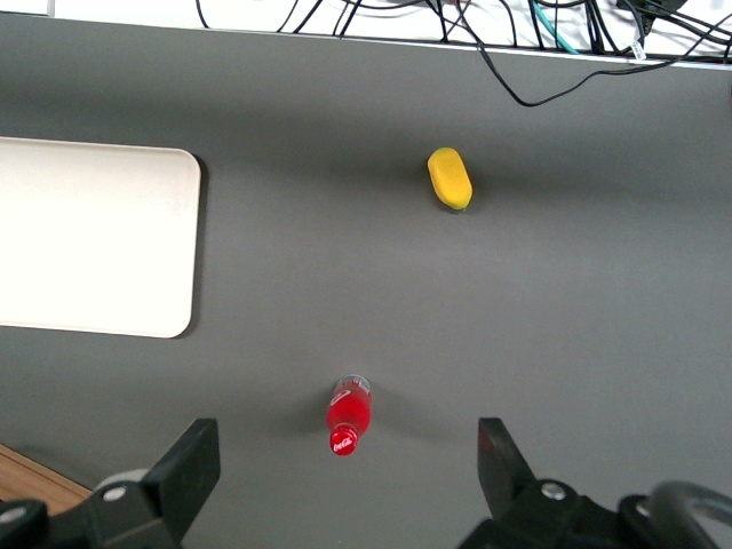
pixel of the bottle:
(347,414)
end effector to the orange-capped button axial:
No orange-capped button in this image
